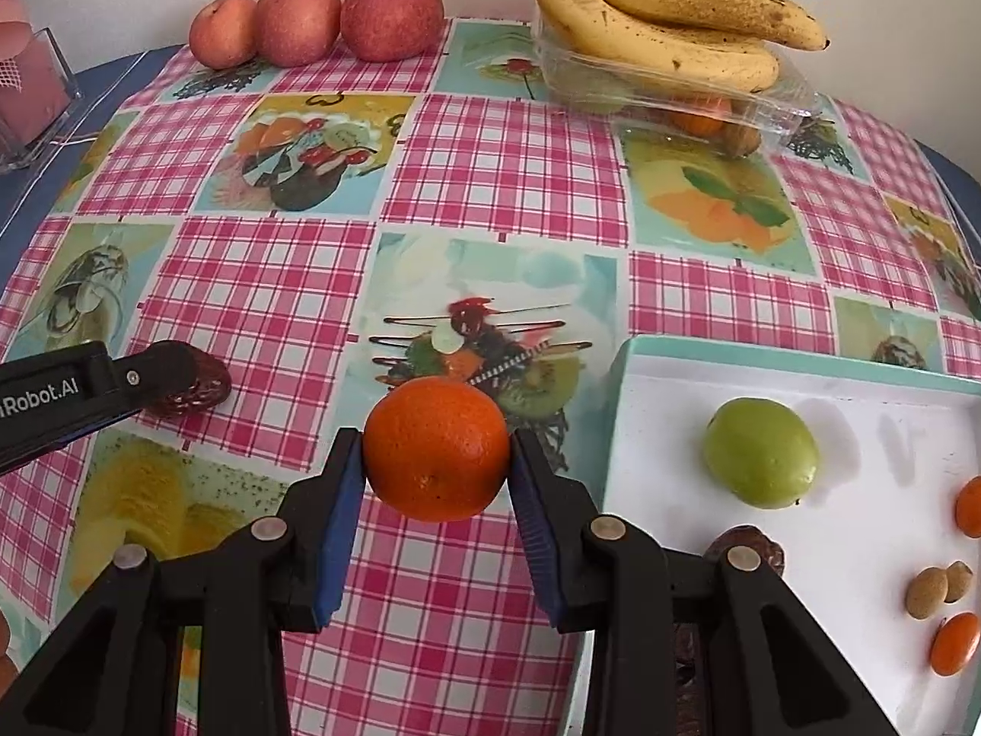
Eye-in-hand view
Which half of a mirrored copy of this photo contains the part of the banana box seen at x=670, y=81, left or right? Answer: left
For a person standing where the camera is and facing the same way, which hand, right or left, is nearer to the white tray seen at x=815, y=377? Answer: right
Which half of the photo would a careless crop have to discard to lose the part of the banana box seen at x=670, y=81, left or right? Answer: right
